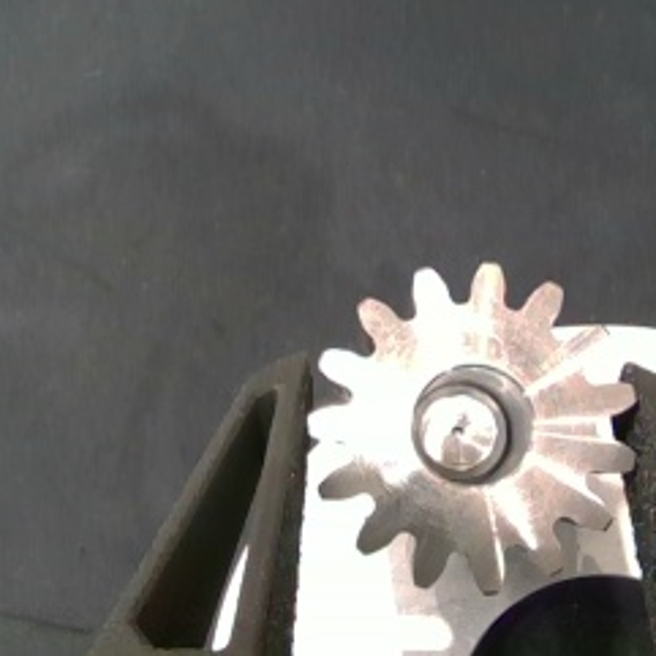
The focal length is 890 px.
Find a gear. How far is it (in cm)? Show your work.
Pixel: (472, 425)
Edges: (311, 421), (610, 433)
Apparent size = √((610 − 311)² + (433 − 421)²) = 299 px
True size ≈ 3.6 cm
Distance from the camera = focal length × true size ÷ apparent size = 890 × 3.6 ÷ 299 = 10.7 cm
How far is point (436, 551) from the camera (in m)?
0.106
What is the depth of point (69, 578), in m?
0.166
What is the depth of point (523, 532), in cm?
10.5
